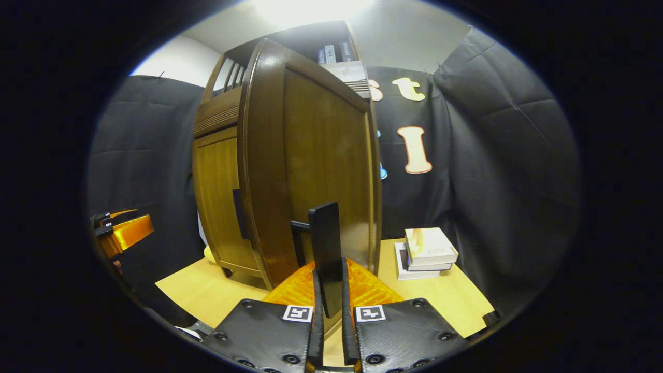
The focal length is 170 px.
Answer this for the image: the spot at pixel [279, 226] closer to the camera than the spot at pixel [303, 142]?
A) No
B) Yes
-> B)
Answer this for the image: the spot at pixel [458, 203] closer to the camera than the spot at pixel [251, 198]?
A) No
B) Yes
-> A)
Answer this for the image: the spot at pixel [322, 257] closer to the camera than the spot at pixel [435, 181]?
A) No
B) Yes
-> B)
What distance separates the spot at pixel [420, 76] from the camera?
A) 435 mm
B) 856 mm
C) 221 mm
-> B)
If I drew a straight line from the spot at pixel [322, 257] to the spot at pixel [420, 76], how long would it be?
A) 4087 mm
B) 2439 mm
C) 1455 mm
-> C)
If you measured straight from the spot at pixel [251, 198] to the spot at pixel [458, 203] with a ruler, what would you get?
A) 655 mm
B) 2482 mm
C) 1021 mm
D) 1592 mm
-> C)
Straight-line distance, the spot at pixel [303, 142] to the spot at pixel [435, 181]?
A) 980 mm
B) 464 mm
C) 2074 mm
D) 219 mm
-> A)
